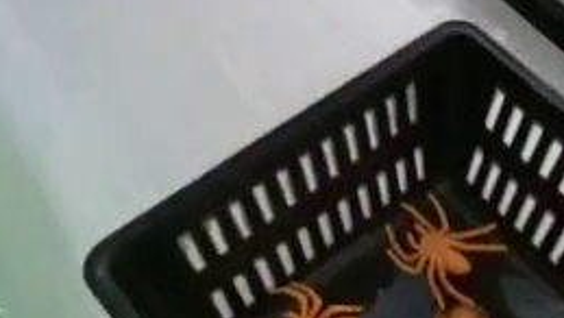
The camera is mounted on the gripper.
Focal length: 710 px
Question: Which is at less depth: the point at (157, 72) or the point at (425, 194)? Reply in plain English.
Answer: Of the point at (157, 72) and the point at (425, 194), the camera is closer to the point at (425, 194).

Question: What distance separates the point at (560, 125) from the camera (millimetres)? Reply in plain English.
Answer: The distance from the camera to the point at (560, 125) is 169 mm.

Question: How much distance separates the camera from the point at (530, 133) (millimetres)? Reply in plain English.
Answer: The image puts the point at (530, 133) at a depth of 181 mm.

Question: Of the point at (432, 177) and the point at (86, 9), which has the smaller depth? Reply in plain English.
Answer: Weighing the point at (432, 177) against the point at (86, 9) for camera distance, the nearer is the point at (432, 177).

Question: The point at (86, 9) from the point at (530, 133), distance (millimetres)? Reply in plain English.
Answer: The straight-line distance between the point at (86, 9) and the point at (530, 133) is 177 mm.

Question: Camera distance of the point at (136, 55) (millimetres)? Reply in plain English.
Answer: The point at (136, 55) lies at roughly 268 mm from the camera.

